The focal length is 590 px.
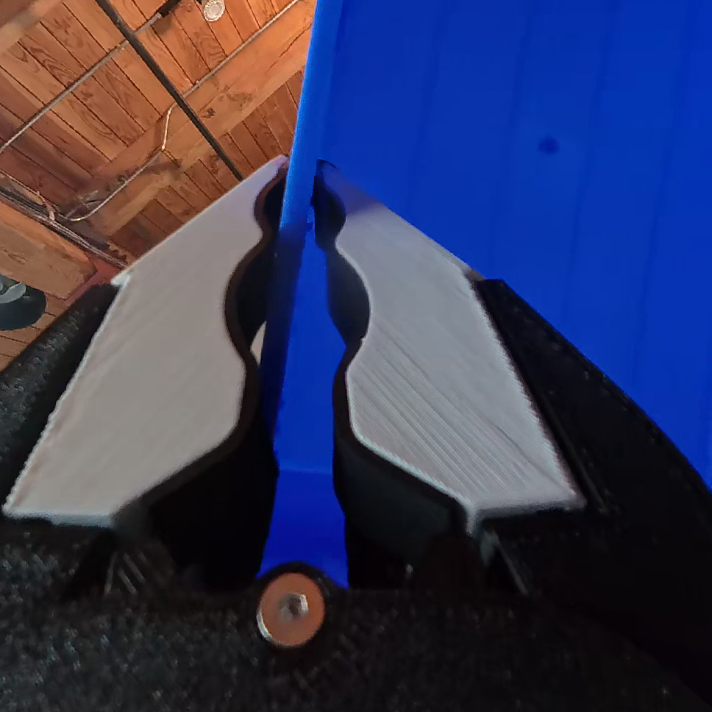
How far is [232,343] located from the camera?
8.5 centimetres

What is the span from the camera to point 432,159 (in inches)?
8.26

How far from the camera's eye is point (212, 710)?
0.172 ft

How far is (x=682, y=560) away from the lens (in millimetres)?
68

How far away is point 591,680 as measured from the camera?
5.6 centimetres

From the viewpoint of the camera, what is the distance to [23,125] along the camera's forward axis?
255.6cm

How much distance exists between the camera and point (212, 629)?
0.184ft
